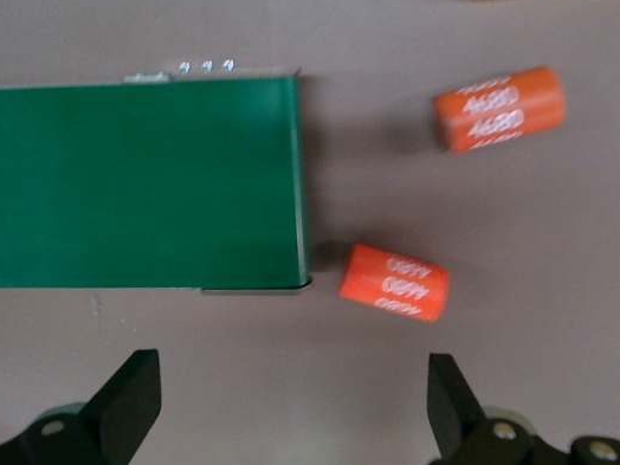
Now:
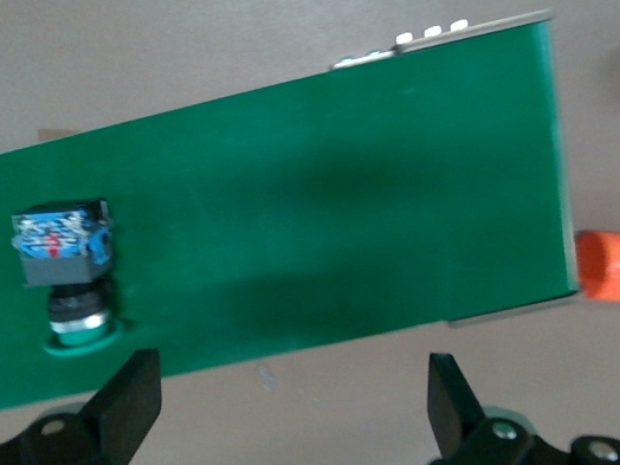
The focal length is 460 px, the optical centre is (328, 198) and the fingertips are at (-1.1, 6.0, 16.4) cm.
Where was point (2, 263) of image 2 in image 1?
out of view
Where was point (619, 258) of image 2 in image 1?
[360, 269]
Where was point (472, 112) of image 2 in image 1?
[225, 137]
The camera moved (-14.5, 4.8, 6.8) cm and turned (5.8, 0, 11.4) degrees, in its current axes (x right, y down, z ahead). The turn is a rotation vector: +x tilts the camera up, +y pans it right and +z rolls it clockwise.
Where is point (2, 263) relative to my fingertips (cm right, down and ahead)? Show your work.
Match in image 1: out of view, so can't triangulate
Depth ≈ 25.7 cm
Right of the camera ≈ -18.4 cm
Down from the camera ≈ 3.7 cm
Offset = (right, down, depth) − fingertips = (-18.4, 3.7, 25.7) − (-1.1, 6.0, 16.4) = (-17.3, -2.3, 9.3) cm
Would closing now pinch that exact spot? no
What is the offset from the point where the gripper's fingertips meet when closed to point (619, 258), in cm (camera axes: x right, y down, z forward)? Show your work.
Match in image 1: (360, 269)
Lens distortion: small
With the camera's turn undone = (360, 269) rotated by (-5.8, 0, -11.4) degrees = (379, 309)
Shift in x = 379 − 619 = -240 px
Pixels from centre = 379 − 328 = 51 px
Depth = (focal length × move right − pixels from centre × move ahead) / shift = (460 × (-14.5) − 51 × 6.8) / (-240) = (-6670 − 346.8) / (-240) = -7016.8 / (-240) = 29.2 cm
Right of the camera ≈ 18.7 cm
Down from the camera ≈ 3.9 cm
Offset = (right, down, depth) − fingertips = (18.7, 3.9, 29.2) − (-1.1, 6.0, 16.4) = (19.8, -2.1, 12.8) cm
Would closing now pinch that exact spot? no
